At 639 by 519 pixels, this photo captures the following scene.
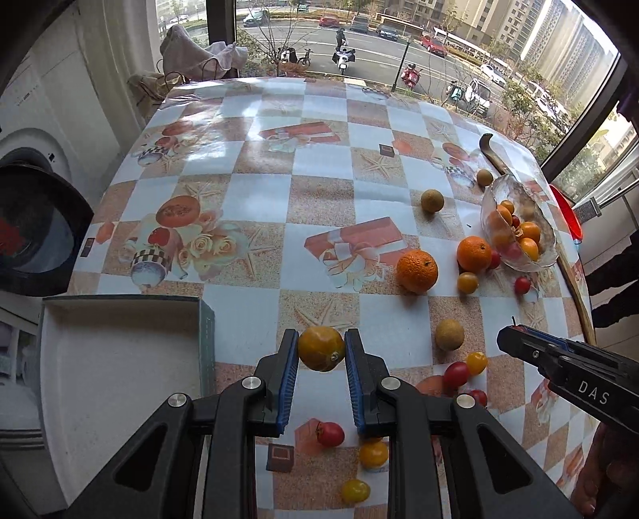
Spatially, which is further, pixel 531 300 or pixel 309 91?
pixel 309 91

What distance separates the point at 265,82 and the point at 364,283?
375 millimetres

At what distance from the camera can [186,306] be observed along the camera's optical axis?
16.3cm

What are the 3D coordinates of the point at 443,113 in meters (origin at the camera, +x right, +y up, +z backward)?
(0.225, 0.296, -0.346)

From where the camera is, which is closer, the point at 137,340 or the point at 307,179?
the point at 137,340

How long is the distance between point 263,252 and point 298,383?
0.370ft

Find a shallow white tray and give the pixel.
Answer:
[112, 359]

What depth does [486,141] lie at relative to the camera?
1.052ft

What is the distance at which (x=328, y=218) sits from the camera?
0.231 m

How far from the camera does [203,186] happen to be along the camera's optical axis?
0.233 m

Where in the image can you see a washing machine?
[28, 228]

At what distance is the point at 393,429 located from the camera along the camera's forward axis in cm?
6.0

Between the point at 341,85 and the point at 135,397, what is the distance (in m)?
0.500

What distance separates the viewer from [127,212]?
211mm

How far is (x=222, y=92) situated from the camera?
307 mm

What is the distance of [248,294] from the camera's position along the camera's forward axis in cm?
19.6

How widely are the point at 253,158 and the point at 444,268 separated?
241mm

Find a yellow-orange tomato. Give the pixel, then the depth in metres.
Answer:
(320, 348), 0.107 metres

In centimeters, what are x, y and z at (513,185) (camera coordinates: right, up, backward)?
(25.7, 11.7, -24.0)

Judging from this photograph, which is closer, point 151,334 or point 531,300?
point 151,334
